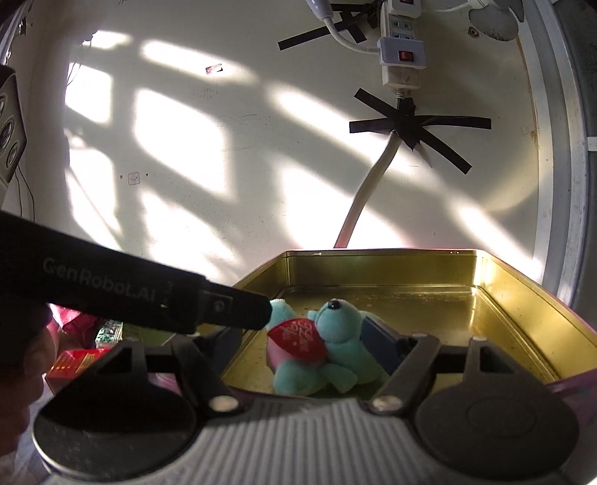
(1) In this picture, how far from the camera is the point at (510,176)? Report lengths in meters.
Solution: 0.351m.
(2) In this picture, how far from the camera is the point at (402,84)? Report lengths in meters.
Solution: 0.319m.
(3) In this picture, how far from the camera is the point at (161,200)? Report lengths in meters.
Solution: 0.464m.
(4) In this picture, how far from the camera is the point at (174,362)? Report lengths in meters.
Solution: 0.078m.
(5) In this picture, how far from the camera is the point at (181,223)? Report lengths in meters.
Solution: 0.470m.
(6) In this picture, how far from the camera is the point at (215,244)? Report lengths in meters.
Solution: 0.469m.
